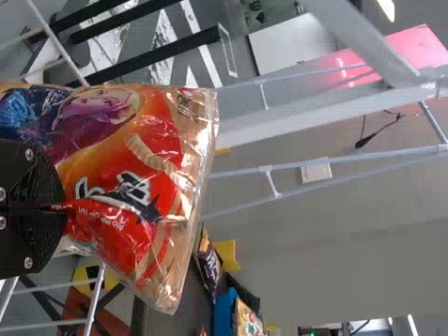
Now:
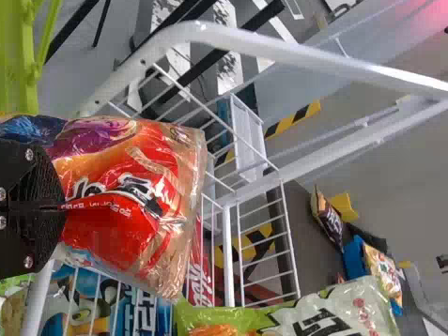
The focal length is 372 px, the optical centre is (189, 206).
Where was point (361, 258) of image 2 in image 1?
[231, 314]
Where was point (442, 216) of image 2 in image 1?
[316, 287]
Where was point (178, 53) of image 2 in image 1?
[104, 54]
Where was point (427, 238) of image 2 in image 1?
[298, 307]
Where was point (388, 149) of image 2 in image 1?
[283, 207]
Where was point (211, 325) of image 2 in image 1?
out of view
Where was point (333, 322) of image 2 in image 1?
out of view
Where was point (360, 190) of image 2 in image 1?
[247, 242]
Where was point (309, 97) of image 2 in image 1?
hidden
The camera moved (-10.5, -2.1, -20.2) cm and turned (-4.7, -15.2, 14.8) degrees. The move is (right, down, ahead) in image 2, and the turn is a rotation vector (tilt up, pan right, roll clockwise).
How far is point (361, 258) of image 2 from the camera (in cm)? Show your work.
In image 1: (231, 314)
Lens distortion: small
Corrected for the turn = (231, 314) rotated by (4.7, 15.2, -14.8) degrees = (358, 261)
Shift in x = 358 - 361 = -3 px, too small to triangulate
Depth by eye ≈ 132.4 cm
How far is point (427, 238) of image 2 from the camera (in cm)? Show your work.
In image 1: (298, 307)
Lens distortion: small
Corrected for the turn = (298, 307) rotated by (4.7, 15.2, -14.8) degrees = (435, 238)
Shift in x = 435 - 427 = 8 px, too small to triangulate
Depth by eye ≈ 174.1 cm
